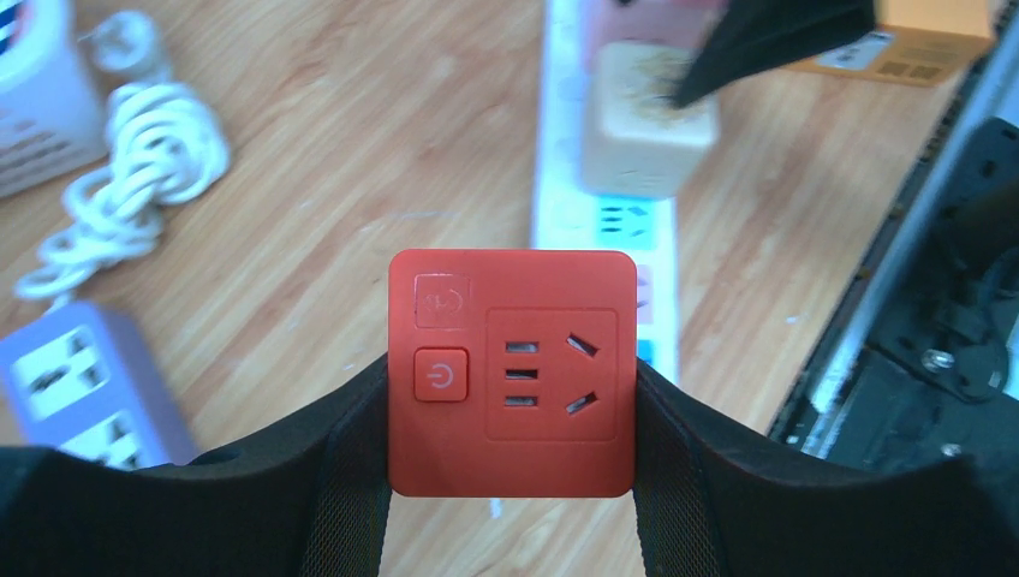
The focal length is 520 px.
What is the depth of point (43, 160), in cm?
28.0
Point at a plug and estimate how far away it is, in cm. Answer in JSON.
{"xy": [514, 319], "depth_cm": 12.2}
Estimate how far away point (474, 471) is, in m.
0.120
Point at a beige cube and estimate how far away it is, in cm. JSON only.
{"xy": [649, 138], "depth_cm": 24.0}
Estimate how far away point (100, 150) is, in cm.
29.9
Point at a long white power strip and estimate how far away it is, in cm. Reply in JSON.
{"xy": [585, 221], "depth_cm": 28.7}
